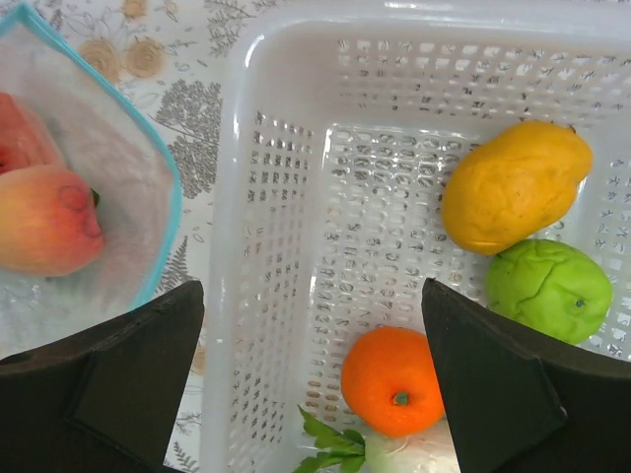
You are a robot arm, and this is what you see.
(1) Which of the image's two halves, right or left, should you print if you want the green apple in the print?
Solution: right
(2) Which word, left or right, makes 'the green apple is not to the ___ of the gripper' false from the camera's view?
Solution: right
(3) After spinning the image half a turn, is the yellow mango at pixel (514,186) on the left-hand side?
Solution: yes
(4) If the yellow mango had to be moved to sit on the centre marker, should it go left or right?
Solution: left
